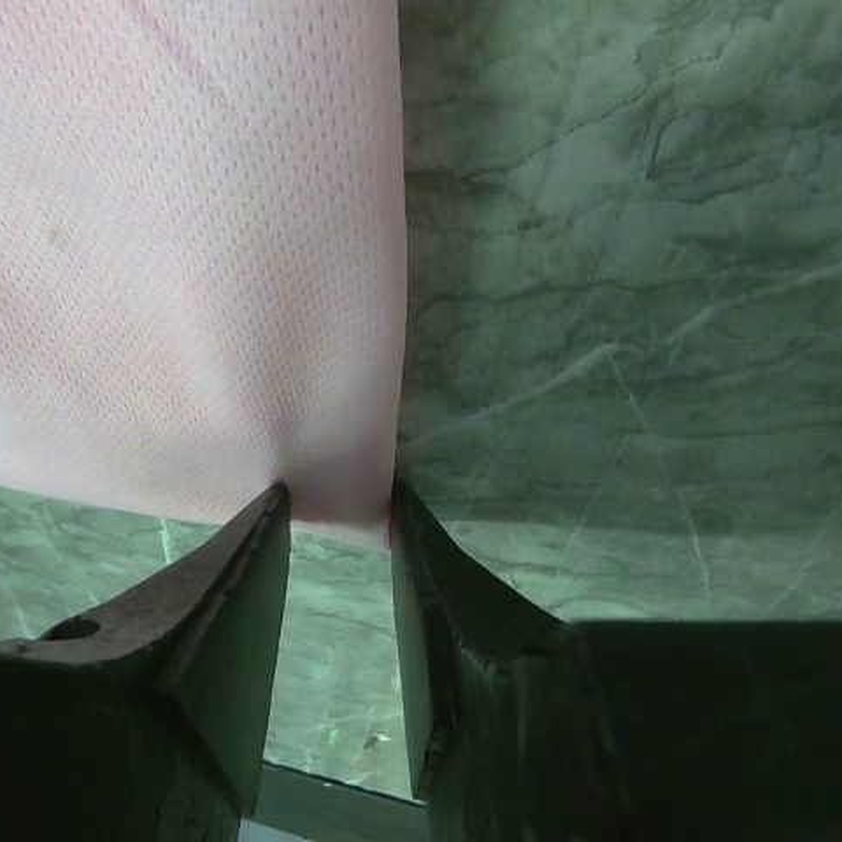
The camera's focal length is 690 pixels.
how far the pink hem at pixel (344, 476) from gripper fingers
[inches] 0.4 in
